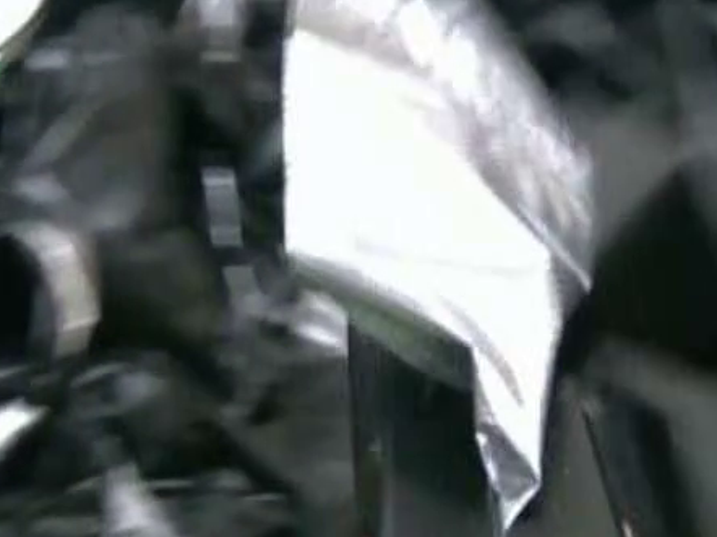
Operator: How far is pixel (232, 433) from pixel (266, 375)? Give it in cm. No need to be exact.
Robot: Best guess: 10 cm.
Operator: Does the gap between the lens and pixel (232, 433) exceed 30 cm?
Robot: Yes.
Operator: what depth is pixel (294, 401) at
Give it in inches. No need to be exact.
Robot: Depth: 30 in.
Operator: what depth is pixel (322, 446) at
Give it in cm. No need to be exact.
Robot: It's 72 cm away.
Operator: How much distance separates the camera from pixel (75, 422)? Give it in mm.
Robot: Roughly 592 mm from the viewpoint.
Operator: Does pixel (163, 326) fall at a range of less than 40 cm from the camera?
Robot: No.
